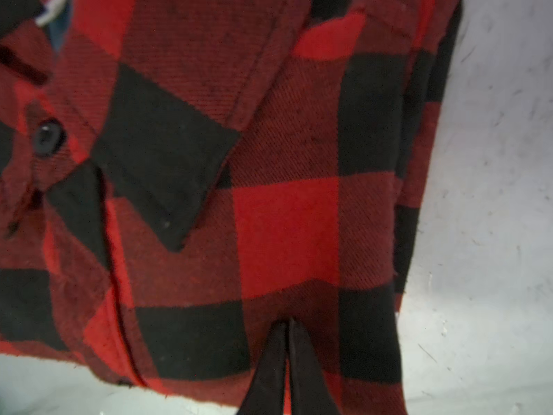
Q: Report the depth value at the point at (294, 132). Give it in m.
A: 0.070
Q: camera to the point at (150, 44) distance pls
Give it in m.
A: 0.064
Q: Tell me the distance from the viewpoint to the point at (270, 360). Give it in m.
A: 0.073
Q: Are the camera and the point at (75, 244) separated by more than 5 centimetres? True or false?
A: True.
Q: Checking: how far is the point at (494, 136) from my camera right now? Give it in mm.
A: 89
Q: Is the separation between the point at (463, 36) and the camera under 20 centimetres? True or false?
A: True.
